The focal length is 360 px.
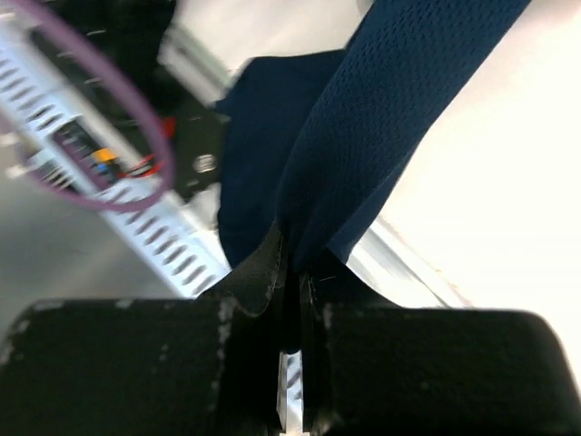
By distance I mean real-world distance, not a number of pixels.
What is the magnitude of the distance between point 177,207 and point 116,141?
0.073 metres

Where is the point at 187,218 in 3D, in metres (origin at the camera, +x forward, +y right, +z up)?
(0.314, -0.098, -0.007)

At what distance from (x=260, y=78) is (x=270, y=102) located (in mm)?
24

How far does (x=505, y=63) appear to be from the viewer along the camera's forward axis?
0.806 feet

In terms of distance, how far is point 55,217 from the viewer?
0.307 m

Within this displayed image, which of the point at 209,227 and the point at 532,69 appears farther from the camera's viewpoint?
the point at 209,227

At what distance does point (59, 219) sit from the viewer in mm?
307

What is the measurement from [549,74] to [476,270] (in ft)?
0.503

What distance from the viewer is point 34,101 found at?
29.6 cm

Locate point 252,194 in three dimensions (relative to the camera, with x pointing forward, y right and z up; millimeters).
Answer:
(287, -36, 13)

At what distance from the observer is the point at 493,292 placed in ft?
0.977

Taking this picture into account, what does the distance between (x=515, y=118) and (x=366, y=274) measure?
15.9 centimetres

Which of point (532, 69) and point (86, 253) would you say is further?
point (86, 253)

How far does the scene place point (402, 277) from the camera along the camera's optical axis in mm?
296

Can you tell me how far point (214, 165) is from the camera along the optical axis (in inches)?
11.82

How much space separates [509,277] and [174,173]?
29.3 cm

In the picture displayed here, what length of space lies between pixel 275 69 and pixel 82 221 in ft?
0.706

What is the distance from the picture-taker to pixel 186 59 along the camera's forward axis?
1.040 ft

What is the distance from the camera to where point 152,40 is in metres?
0.203

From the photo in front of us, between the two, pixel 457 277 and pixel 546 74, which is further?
pixel 457 277

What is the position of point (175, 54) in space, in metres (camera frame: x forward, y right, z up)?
(0.317, -0.110, 0.139)
